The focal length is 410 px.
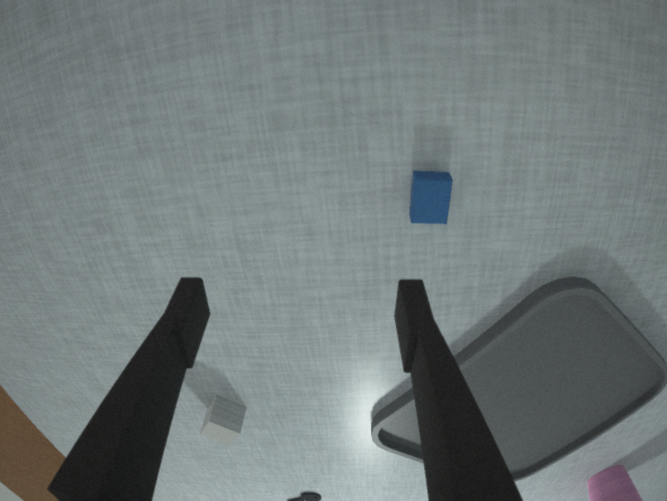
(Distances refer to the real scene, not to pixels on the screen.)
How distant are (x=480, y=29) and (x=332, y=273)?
0.527 ft

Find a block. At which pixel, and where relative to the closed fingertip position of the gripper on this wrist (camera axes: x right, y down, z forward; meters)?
(430, 197), offset (0.061, -0.042, 0.072)

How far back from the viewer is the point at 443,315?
0.868 feet

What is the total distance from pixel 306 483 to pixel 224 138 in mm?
395

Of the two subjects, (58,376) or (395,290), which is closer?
(395,290)

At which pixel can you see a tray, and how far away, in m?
(545, 378), 0.296 m

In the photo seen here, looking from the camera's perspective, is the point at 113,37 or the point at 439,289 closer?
the point at 113,37

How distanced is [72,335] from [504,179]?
1.162ft

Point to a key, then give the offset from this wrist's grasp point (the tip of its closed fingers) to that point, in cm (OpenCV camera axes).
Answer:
[307,497], offset (-2.0, 28.5, 30.7)

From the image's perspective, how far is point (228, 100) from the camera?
0.193 meters

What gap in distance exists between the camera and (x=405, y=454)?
0.350m

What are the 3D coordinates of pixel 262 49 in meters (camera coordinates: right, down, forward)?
(-0.034, -0.096, 0.178)

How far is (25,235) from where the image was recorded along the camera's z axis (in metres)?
0.247

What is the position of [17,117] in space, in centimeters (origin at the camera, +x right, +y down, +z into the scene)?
(-19.9, -8.4, 19.6)

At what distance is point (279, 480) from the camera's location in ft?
1.388

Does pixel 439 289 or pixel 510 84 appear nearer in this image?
pixel 510 84

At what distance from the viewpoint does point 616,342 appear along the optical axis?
0.892ft

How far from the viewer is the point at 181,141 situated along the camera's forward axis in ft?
0.676

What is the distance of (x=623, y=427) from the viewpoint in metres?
0.353
